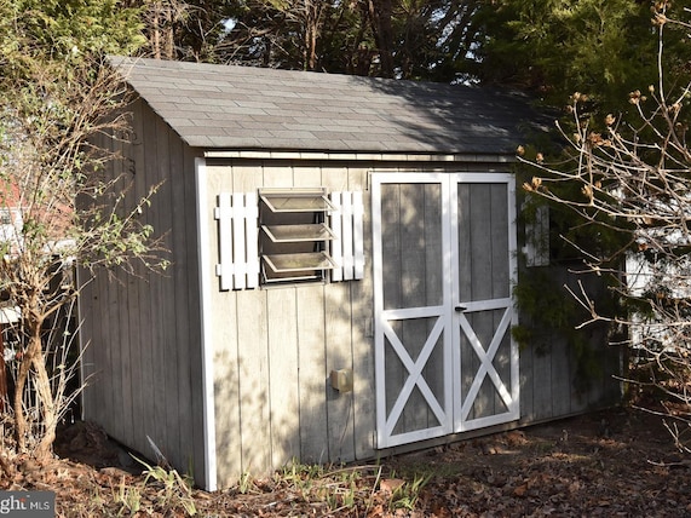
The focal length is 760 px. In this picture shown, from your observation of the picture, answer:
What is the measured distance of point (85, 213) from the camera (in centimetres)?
642

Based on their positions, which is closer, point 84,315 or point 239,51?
point 84,315

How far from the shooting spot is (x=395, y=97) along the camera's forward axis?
7.69m

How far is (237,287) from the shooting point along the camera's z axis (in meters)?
5.53

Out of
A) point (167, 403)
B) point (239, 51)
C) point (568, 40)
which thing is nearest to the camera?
point (167, 403)

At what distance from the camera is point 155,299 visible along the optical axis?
6120 mm

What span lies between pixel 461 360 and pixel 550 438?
1178 millimetres

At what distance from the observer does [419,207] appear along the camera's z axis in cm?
643

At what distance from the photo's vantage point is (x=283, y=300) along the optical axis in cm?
578

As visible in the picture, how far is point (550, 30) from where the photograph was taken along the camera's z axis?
24.7 ft

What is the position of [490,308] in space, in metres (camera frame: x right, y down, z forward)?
(1.31, 0.44, 6.84)

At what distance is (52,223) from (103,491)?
2005mm

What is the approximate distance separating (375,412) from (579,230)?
239 centimetres

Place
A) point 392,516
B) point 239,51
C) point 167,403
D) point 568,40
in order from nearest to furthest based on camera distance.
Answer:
1. point 392,516
2. point 167,403
3. point 568,40
4. point 239,51

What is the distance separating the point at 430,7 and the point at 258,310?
892 centimetres

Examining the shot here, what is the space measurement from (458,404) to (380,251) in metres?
1.57

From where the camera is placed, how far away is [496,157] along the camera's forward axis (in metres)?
6.80

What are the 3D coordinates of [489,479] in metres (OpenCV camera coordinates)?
(1.09, 1.67, 5.74)

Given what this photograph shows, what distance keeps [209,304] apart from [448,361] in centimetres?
224

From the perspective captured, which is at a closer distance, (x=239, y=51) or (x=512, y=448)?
(x=512, y=448)

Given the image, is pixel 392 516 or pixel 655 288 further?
pixel 655 288

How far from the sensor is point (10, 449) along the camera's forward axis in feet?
19.3

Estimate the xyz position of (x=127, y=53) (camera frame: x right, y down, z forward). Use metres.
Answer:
(-2.58, -2.43, 9.08)
